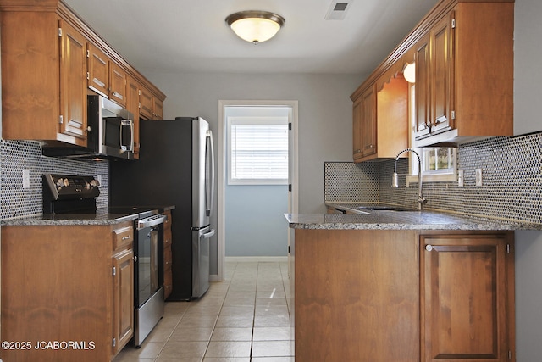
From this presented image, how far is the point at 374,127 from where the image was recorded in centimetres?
395

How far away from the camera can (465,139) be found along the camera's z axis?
247cm

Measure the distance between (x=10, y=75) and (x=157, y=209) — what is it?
1.42 m

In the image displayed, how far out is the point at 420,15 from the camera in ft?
10.4

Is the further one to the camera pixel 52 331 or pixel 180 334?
pixel 180 334

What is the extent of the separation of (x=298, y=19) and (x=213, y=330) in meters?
2.55

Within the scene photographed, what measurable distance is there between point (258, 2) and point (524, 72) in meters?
1.82

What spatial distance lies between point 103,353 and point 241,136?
407 centimetres

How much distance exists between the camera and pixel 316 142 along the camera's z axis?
191 inches

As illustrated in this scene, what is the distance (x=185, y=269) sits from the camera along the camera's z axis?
3.90 m

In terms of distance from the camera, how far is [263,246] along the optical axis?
19.6ft

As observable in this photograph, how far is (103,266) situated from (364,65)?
348 cm

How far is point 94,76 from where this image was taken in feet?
9.45

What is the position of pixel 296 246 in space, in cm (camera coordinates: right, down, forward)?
(14, 34, 213)

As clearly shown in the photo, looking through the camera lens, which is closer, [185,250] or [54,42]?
[54,42]

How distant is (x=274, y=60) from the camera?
14.3 ft

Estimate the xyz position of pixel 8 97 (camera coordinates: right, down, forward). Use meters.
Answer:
(-1.57, -0.50, 2.41)

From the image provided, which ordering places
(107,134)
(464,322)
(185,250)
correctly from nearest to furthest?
1. (464,322)
2. (107,134)
3. (185,250)

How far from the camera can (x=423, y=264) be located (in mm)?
2135

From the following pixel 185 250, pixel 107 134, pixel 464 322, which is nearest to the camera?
pixel 464 322

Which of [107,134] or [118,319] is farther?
[107,134]

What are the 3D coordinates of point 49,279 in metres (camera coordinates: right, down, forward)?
(-1.29, 0.57, 2.35)

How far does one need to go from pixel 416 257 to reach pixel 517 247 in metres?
0.53
